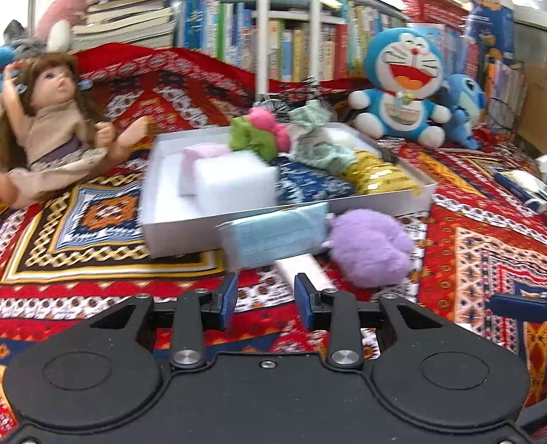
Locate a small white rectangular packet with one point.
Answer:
[306, 270]

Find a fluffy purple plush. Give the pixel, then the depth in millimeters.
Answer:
(371, 248), 181 millimeters

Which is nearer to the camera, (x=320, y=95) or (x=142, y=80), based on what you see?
(x=142, y=80)

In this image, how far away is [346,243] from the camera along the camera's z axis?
0.189 m

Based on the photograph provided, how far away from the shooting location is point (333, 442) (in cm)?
3.5

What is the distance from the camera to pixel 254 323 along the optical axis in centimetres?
16.4

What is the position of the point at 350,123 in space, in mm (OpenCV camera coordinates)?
(168, -216, 547)

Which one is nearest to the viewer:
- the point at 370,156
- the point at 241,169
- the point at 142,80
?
the point at 241,169

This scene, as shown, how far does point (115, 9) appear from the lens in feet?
1.020

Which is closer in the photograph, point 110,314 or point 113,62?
point 110,314

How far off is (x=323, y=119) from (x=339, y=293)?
20.9 centimetres

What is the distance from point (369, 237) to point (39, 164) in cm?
37.5

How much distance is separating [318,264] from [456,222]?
0.614ft

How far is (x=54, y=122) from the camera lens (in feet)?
0.803

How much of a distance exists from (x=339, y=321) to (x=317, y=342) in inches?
3.39

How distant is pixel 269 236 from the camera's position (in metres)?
0.199

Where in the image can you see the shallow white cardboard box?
(183, 230)

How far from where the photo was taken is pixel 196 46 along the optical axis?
40.1 cm

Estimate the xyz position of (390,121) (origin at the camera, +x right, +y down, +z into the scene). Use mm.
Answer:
(235, -200, 479)

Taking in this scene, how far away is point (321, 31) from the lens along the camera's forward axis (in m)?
0.464
